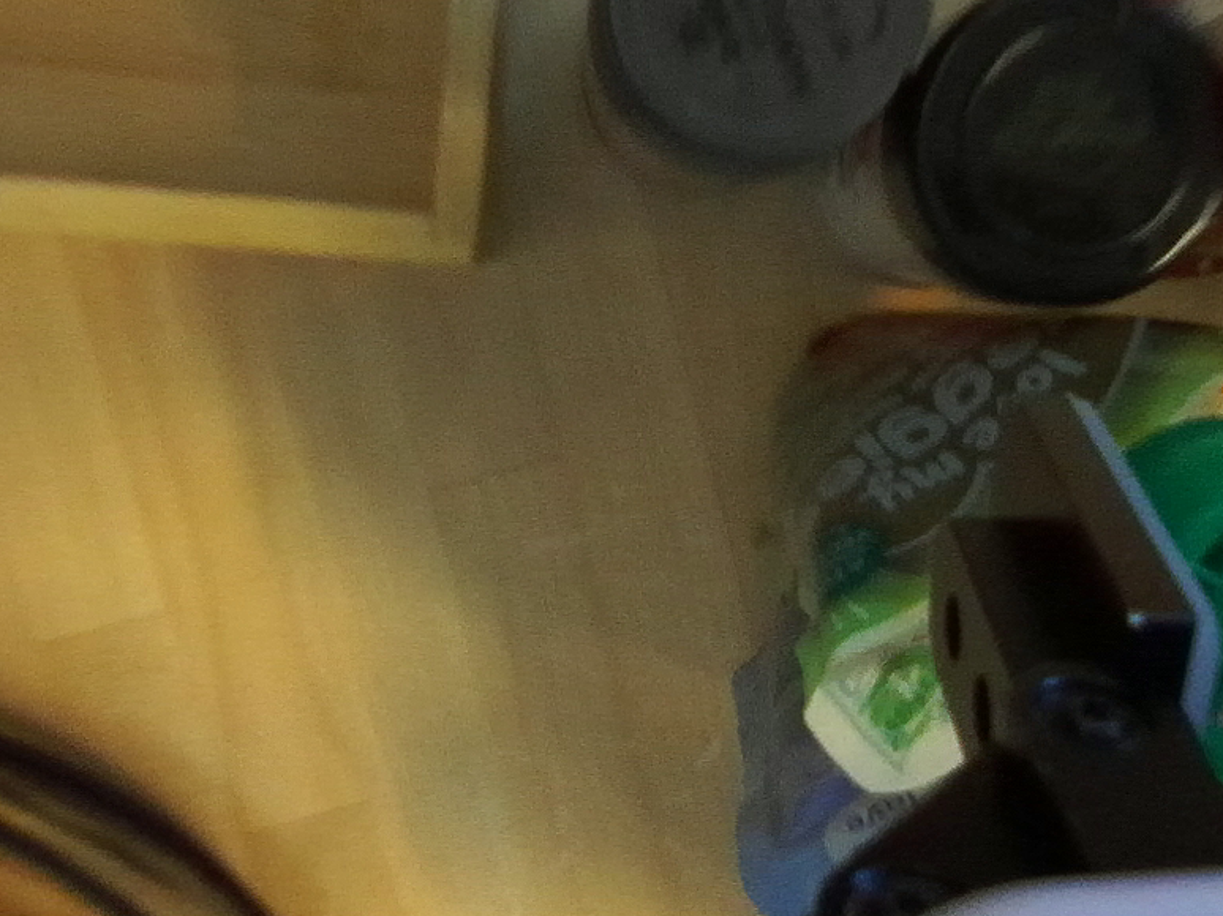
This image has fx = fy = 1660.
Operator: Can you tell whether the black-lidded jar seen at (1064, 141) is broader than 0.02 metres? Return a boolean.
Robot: True
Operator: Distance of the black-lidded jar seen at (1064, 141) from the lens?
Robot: 21.9 centimetres
